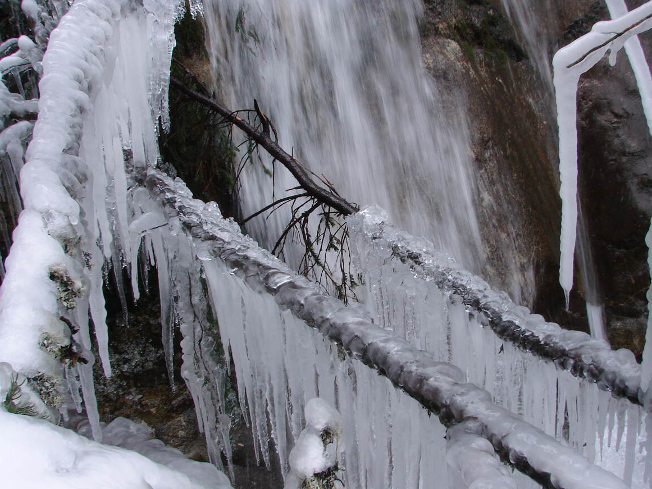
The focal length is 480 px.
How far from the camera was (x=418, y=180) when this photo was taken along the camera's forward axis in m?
4.97

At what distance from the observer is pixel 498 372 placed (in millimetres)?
1664

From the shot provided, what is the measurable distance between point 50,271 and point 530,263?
5569 mm

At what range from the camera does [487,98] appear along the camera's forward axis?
5.74 metres

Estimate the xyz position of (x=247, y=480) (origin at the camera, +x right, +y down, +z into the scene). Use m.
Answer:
(-0.41, 1.23, 2.51)

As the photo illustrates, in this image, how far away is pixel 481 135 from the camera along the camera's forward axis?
5584 millimetres

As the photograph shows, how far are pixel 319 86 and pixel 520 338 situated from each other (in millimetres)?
3548

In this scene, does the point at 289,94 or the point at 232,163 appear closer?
the point at 232,163

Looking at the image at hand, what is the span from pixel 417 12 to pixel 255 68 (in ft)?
8.01

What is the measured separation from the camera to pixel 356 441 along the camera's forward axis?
4.50 feet

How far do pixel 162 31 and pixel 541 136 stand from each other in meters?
5.42

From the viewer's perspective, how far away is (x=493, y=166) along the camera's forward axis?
18.3ft

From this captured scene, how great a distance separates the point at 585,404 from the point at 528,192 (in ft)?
15.7

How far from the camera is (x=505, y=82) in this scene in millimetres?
5964

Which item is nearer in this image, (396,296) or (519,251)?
(396,296)

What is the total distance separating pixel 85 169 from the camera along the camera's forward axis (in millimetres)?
1165

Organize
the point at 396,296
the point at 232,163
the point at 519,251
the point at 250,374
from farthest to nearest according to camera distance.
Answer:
1. the point at 519,251
2. the point at 232,163
3. the point at 396,296
4. the point at 250,374

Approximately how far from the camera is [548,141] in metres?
6.17

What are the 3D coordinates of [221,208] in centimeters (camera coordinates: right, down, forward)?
(-75, -26, 350)

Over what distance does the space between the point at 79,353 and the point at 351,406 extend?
704mm

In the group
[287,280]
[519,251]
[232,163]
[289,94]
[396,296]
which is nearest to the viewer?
[287,280]

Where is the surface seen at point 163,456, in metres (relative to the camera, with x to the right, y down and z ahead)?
(-0.70, 0.91, 2.07)
